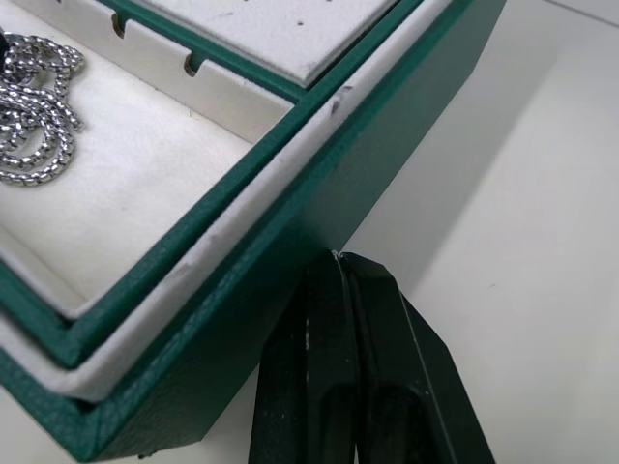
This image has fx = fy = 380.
- The spot at (262,245) and the spot at (155,217): which one is nearer to the camera? Reply in plain English.
- The spot at (262,245) is the nearer one.
- Could you figure out which of the spot at (295,36) and the spot at (222,244) is farther away? Reply in plain English.
- It would be the spot at (295,36).
- For this image, determine the depth of the spot at (66,435). Round it. Reply in plain English.
- I'd estimate 2 inches.
- From the spot at (295,36), how far is the spot at (262,245)? Round it. Reply in plain English.
- It's about 2 inches.
- Measure the straight-line distance from the spot at (155,217) to the spot at (303,350). Round it. Reply in plain English.
- Roughly 3 inches in a straight line.
- Is the gap between the camera and the spot at (303,350) smaller than 2 inches? Return a boolean.
- False
